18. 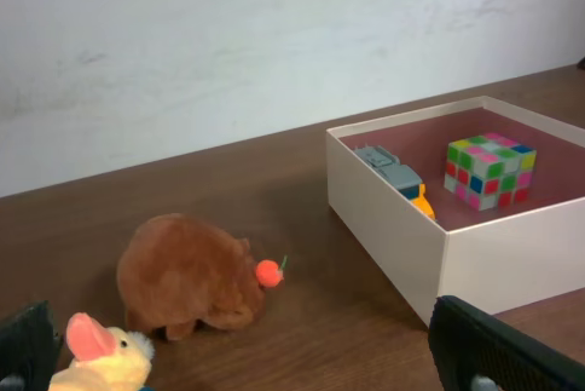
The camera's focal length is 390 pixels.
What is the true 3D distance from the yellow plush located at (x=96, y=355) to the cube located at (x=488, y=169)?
14.7 inches
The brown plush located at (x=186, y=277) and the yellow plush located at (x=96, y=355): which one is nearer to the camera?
the yellow plush
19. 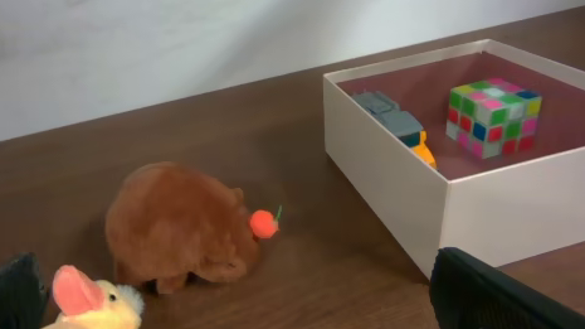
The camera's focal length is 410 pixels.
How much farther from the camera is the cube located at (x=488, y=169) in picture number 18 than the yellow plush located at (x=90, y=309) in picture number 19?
5.1 inches
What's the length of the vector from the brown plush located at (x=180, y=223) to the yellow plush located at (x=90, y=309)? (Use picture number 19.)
3.0 inches
